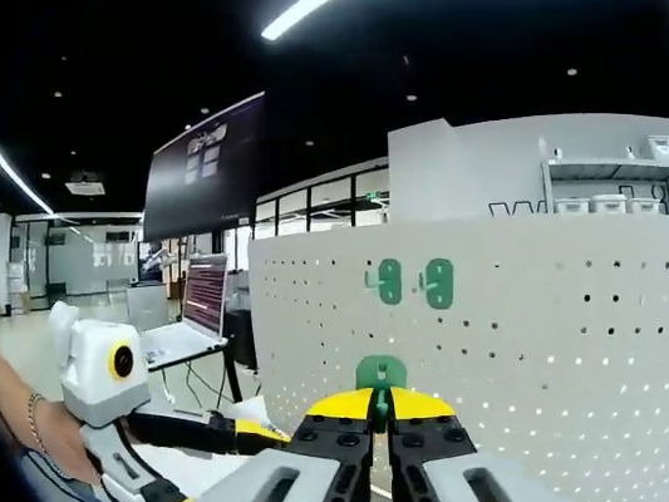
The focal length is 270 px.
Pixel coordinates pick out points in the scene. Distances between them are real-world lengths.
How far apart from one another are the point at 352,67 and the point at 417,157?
1218 millimetres

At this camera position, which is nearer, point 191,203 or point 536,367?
point 536,367

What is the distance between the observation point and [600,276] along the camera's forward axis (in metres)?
0.120

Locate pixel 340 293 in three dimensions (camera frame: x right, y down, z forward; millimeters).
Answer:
(7, 48, 300)

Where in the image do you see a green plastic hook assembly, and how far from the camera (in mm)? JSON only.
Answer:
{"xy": [382, 373], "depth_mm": 116}

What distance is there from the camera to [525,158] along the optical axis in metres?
1.985

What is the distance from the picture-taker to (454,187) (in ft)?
7.987

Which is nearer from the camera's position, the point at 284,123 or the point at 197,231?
the point at 197,231

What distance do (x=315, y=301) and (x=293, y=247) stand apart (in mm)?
82

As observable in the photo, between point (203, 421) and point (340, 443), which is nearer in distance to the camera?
point (340, 443)

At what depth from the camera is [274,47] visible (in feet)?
5.822

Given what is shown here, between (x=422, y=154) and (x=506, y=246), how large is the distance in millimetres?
2804

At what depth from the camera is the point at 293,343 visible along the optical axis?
36.9cm

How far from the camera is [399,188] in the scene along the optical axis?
9.222ft

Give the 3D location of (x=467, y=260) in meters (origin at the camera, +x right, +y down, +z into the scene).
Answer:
(0.109, 0.007, 0.200)

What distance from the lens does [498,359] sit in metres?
0.176

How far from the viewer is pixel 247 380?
2.150 m

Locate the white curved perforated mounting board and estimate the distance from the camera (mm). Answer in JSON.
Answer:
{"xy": [588, 358], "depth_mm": 121}

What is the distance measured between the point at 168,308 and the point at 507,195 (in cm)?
510.1
